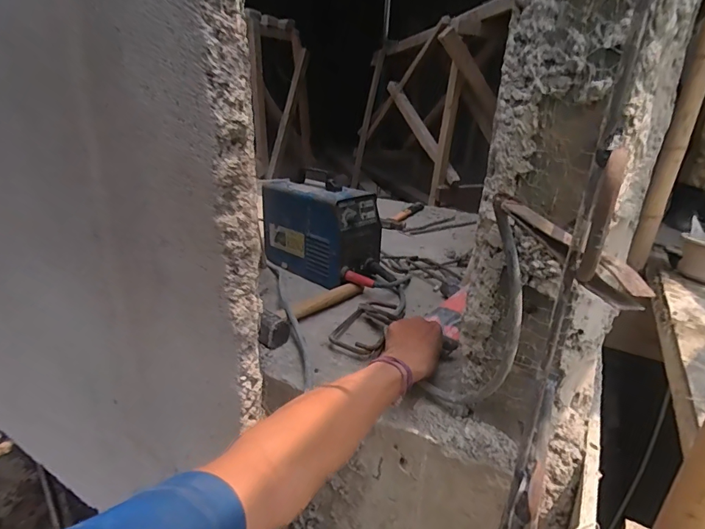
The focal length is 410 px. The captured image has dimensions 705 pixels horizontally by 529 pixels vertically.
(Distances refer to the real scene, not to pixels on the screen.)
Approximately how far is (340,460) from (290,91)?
2.570 m

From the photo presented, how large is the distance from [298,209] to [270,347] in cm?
36.4

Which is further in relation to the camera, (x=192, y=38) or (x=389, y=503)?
(x=389, y=503)

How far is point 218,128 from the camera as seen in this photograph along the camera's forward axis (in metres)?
0.376

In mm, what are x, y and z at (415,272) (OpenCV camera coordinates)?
(153, 18, 1007)

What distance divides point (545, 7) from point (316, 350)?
550 millimetres

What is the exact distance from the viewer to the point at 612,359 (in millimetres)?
1842

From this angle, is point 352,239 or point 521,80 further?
point 352,239

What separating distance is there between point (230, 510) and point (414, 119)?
2.212 m

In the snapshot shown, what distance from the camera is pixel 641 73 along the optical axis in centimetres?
33.8

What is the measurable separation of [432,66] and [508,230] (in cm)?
186.7

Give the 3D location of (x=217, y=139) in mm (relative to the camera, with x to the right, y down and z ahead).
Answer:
(-125, -115, 381)

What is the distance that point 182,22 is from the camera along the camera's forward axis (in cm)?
35.4

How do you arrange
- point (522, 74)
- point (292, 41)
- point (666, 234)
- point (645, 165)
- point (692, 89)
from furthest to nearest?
1. point (292, 41)
2. point (666, 234)
3. point (692, 89)
4. point (645, 165)
5. point (522, 74)

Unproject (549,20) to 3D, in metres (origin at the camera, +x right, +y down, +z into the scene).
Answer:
(0.168, -0.208, 0.354)

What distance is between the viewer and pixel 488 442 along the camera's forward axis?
0.481 metres

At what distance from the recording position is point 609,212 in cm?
23.6

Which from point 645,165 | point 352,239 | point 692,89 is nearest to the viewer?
point 645,165

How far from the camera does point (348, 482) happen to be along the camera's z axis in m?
0.612

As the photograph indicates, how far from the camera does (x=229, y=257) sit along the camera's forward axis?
42.2cm

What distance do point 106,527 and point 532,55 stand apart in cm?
46.3

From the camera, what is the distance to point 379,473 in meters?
0.574

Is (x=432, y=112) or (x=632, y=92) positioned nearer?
(x=632, y=92)
